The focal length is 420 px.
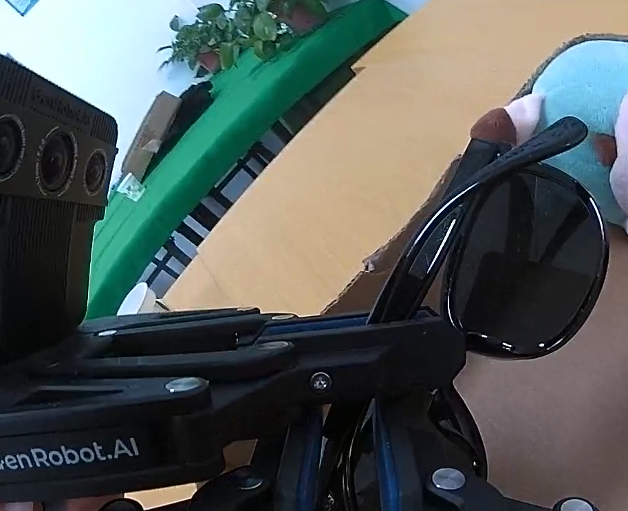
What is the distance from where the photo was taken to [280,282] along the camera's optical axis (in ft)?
1.366

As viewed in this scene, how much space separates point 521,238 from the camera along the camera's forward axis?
101mm

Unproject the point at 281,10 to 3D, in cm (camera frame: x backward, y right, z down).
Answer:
(-96.1, -9.3, -63.0)

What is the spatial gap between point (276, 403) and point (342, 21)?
3.602ft

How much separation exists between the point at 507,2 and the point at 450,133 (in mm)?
309

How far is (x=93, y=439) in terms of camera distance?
64 mm

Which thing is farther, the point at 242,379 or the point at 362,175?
the point at 362,175

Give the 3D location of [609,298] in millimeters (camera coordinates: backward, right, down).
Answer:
(-186, 158, 21)

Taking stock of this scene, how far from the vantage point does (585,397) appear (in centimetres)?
16.8

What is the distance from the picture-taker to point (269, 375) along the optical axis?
87 mm

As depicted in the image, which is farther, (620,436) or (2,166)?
(620,436)

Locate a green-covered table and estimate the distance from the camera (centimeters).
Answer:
(237, 138), 100.2 centimeters

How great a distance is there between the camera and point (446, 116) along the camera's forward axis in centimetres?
40.1

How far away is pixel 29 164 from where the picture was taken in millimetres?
92

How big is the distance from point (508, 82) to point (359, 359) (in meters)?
0.385

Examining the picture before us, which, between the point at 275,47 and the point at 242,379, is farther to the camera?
the point at 275,47

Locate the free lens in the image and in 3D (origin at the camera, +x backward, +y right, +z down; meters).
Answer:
(526, 269), at (-0.100, 0.055, 0.003)

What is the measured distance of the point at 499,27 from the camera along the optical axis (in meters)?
0.451

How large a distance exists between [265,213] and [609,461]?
0.459m
